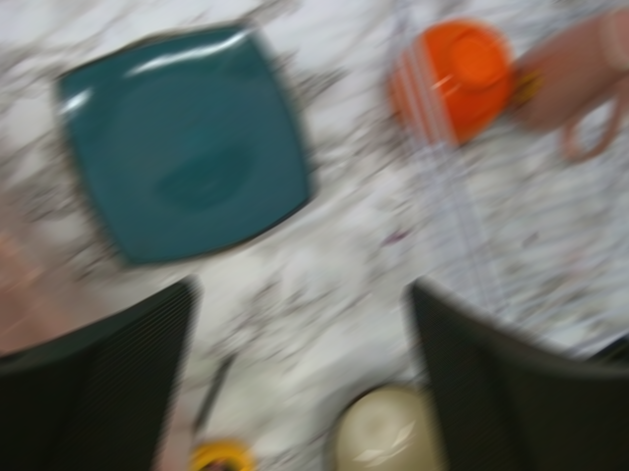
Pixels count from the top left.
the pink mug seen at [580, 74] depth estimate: 29.9 centimetres.
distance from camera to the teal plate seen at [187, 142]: 32.4 centimetres.
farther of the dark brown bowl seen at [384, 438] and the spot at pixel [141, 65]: The dark brown bowl seen at [384, 438].
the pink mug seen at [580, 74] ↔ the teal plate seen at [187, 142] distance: 32.1 centimetres.
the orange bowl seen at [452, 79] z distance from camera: 31.2 centimetres.
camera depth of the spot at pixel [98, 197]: 30.8 centimetres.
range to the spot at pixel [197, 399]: 34.5 centimetres.
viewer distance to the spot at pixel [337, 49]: 38.5 centimetres.
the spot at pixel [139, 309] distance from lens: 11.1 centimetres.
